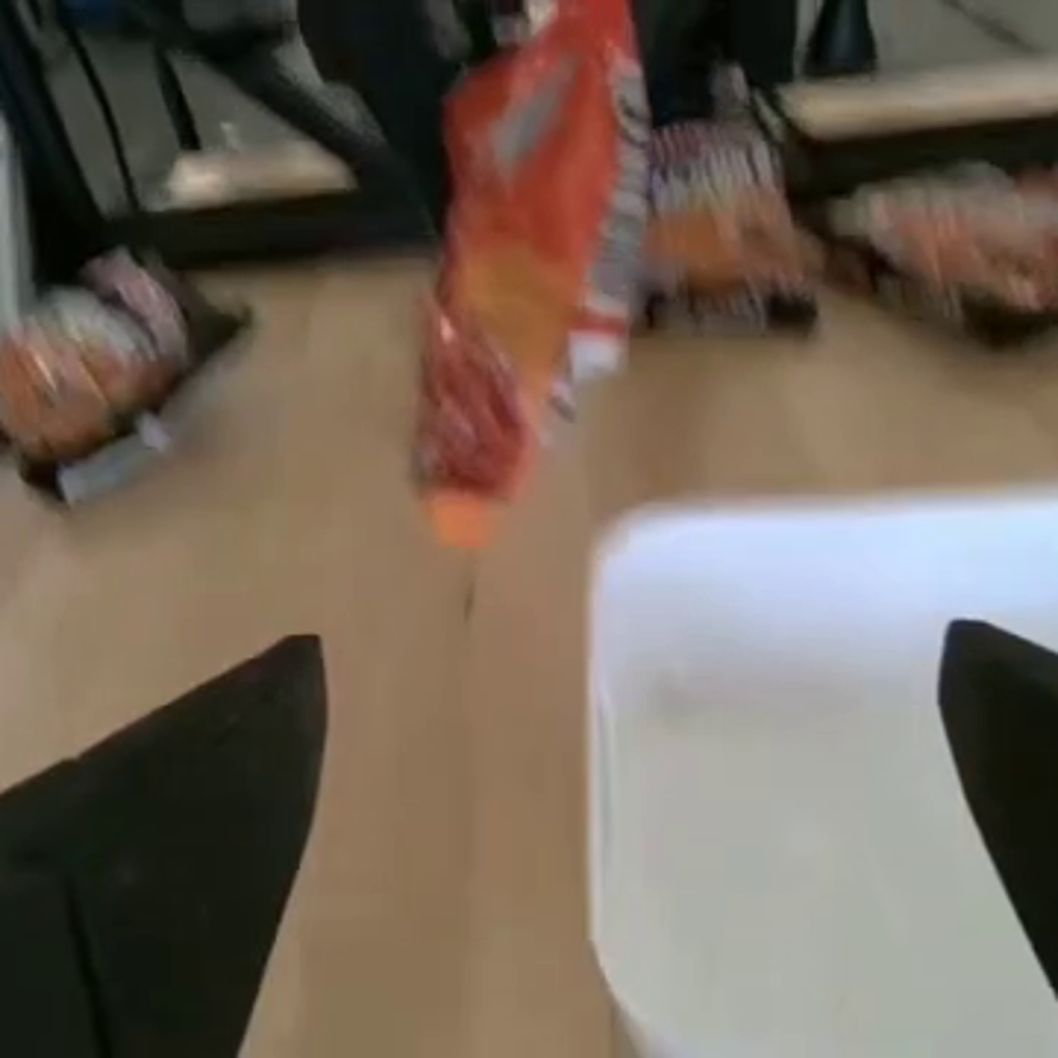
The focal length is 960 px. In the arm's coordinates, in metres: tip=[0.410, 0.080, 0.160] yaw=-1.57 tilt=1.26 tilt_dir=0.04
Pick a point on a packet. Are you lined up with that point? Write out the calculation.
Packet: pixel (521, 268)
Going straight down, the gripper lands: below the image
Offset right in the image ≈ -0.014 m
Offset up in the image ≈ 0.131 m
Image right, in the arm's axes = (cos(yaw), sin(yaw)) = (cos(-1.57), sin(-1.57)) = (0.001, -1.000)
Image up, in the arm's axes = (-sin(yaw), cos(yaw)) = (1.000, 0.001)
Move = offset right × image right + offset up × image up = -0.014 × (0.001, -1.000) + 0.131 × (1.000, 0.001) = (0.131, 0.014) m
New position = tip + move = (0.410, 0.080) + (0.131, 0.014) = (0.541, 0.094) m
Length of the move = √(0.131² + 0.014²) = 0.132 m
Lined up (within 0.02 m)? 0.132 ≥ 0.02, so no
